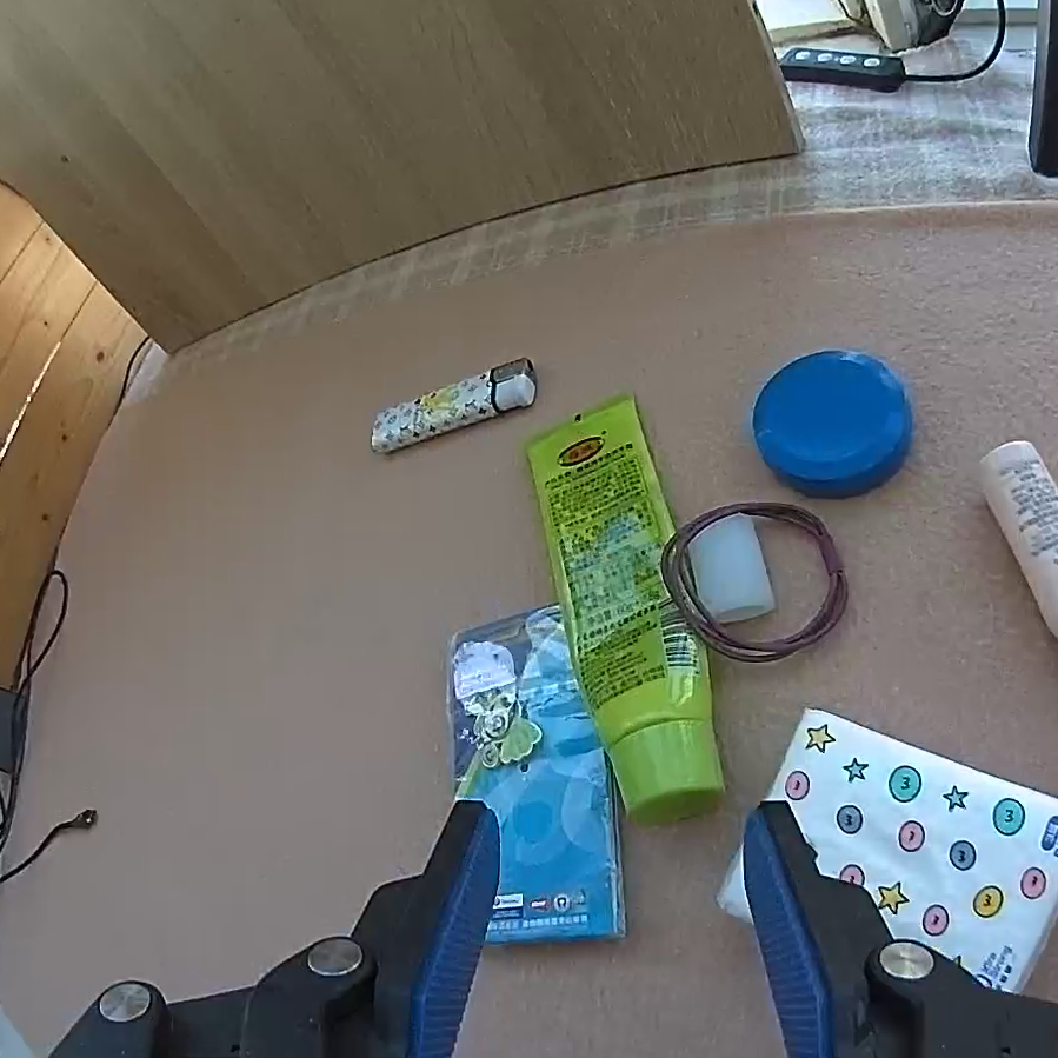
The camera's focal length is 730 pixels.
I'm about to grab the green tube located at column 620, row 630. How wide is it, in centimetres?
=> 3.5 cm
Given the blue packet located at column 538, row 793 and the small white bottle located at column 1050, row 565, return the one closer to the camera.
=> The small white bottle
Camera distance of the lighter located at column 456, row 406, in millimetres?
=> 289 mm
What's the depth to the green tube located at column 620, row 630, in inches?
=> 8.5 in
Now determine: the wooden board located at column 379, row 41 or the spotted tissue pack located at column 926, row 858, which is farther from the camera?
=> The wooden board
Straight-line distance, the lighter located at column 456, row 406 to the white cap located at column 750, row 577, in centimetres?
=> 15.6 cm
